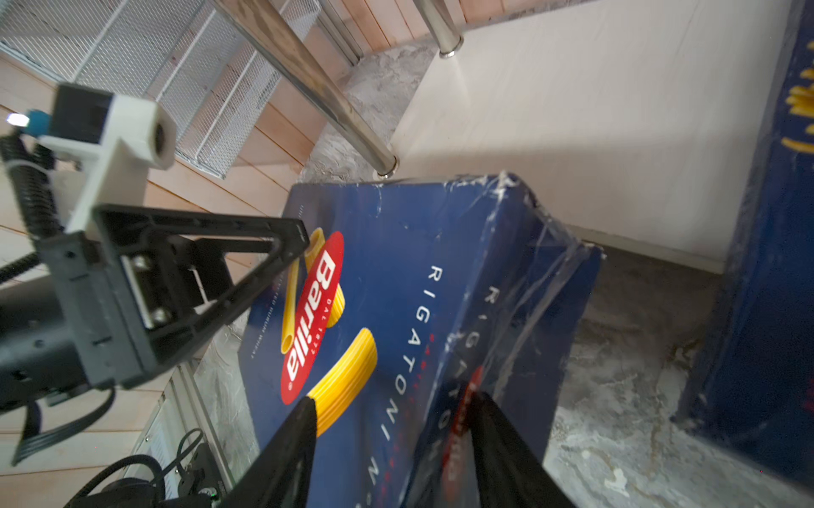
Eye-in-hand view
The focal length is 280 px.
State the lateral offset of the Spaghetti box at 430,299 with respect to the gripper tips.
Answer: right 1.5 cm
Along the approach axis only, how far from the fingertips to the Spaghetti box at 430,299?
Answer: 1.0 cm
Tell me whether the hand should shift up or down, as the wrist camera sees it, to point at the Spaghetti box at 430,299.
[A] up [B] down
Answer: [A]
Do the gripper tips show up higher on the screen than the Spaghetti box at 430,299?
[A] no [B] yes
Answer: [A]
